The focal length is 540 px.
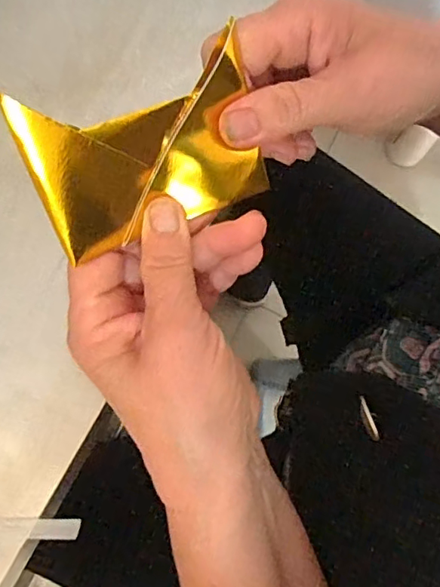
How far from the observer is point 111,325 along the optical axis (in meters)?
0.225

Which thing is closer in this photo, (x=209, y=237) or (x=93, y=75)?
(x=209, y=237)

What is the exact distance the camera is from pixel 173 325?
0.697 ft

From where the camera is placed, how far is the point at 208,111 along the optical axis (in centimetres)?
23.4

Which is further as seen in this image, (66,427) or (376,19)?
(66,427)

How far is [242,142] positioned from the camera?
23.0 centimetres

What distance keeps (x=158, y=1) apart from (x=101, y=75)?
0.063 metres

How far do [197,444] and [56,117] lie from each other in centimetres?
20.8

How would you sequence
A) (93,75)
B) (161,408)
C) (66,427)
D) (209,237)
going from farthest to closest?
1. (93,75)
2. (66,427)
3. (209,237)
4. (161,408)

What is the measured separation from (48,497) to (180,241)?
5.72 inches

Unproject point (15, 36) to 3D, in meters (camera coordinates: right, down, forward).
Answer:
(-0.129, -0.162, 0.332)

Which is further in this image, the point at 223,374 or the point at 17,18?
the point at 17,18

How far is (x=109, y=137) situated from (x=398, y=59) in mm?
123

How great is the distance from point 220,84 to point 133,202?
0.066 meters

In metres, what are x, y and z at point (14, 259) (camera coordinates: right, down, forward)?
(-0.113, -0.019, 0.297)

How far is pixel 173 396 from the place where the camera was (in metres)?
0.210

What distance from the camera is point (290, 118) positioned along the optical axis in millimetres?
224

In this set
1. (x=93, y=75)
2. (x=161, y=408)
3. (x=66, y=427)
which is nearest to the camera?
(x=161, y=408)

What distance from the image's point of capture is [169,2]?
12.99 inches

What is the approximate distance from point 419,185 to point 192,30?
32.9 cm

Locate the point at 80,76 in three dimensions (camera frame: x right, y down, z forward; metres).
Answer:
(-0.085, -0.132, 0.321)

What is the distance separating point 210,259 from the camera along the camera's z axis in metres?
0.239

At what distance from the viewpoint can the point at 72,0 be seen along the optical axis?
33.9 centimetres
